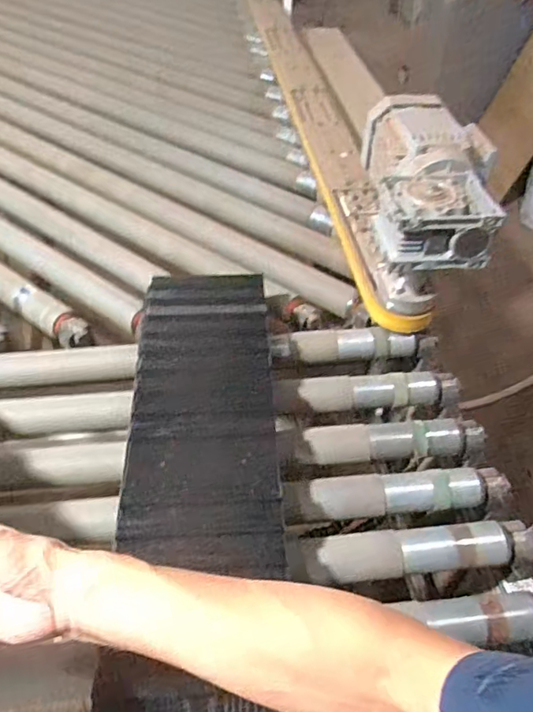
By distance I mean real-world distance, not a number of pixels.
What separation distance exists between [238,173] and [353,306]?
1.654ft

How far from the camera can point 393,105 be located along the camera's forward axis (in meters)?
0.91

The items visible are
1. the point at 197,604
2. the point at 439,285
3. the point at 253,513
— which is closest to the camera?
the point at 197,604

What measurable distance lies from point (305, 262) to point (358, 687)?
2.657 ft

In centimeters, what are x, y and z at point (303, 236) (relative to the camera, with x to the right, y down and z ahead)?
(7.2, -23.5, 108.5)

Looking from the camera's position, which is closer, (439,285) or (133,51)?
(133,51)

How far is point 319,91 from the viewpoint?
4.806ft

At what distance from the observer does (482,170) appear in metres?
0.81

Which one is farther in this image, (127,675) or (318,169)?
(318,169)

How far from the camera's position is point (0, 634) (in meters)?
0.40

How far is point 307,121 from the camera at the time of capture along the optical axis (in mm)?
1297

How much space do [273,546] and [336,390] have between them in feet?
0.95

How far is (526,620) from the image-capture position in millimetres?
587

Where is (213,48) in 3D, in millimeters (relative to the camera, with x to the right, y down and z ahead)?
(-186, -1071, 1922)

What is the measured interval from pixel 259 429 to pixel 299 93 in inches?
42.91

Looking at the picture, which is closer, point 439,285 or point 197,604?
point 197,604

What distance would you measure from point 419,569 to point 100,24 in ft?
7.50

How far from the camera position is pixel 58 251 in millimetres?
1031

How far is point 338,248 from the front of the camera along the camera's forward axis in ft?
3.40

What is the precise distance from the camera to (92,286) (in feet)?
3.14

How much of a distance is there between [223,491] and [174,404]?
139 mm

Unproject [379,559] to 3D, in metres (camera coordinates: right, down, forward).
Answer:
(0.129, 0.232, 0.629)

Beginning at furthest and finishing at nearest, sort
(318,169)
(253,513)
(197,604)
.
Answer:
(318,169) → (253,513) → (197,604)
